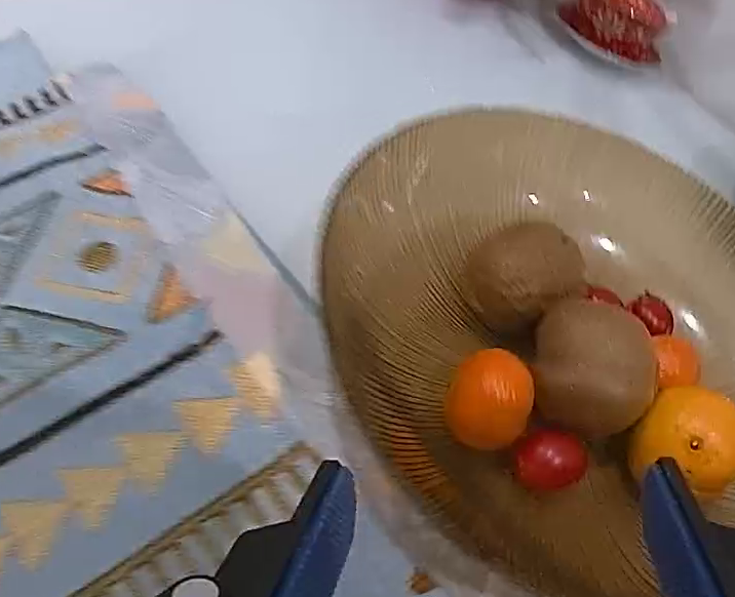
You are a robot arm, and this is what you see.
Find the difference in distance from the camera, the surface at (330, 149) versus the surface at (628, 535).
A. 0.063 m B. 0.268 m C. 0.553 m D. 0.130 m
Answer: D.
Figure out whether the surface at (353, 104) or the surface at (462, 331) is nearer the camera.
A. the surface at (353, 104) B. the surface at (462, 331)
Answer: B.
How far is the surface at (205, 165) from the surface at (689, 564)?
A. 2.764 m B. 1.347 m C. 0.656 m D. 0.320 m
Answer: D.
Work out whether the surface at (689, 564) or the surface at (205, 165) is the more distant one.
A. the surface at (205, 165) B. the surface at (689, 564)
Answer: A.
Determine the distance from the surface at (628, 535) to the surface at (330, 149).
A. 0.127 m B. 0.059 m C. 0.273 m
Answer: C.
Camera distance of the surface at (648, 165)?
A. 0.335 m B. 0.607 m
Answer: A.
